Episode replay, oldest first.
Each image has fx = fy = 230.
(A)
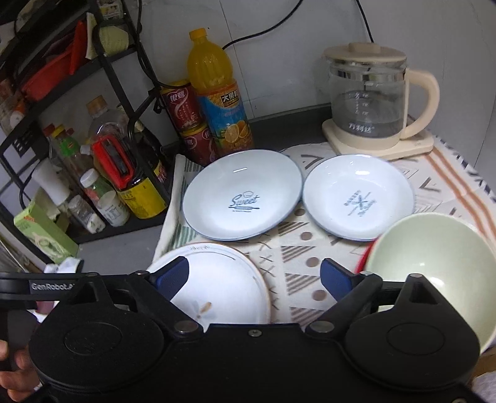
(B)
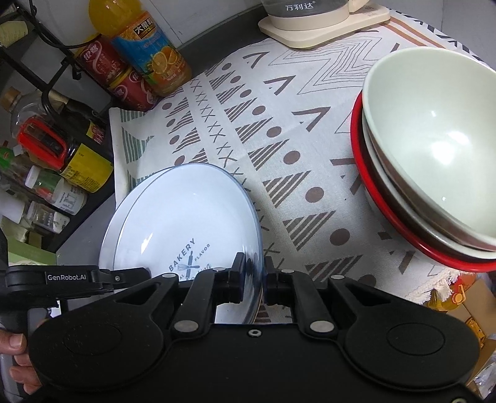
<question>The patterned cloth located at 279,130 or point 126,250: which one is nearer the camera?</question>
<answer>Point 126,250.</answer>
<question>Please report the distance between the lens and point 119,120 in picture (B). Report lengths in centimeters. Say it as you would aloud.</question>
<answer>Thirty-one centimetres.</answer>
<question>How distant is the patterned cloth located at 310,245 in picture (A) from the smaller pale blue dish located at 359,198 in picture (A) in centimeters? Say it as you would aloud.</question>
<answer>Eleven centimetres.</answer>
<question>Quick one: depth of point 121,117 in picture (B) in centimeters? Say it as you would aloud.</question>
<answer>Thirty-two centimetres.</answer>
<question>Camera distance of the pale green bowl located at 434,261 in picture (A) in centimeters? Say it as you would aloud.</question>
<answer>Nineteen centimetres.</answer>
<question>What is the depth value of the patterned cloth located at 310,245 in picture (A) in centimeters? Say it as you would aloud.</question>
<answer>Thirty-one centimetres.</answer>
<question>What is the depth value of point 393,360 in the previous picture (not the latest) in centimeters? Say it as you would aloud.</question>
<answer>Four centimetres.</answer>
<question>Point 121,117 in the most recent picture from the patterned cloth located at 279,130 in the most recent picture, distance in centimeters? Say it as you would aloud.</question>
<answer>Twenty-seven centimetres.</answer>
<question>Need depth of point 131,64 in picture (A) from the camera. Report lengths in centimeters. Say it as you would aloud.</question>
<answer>Thirty-six centimetres.</answer>
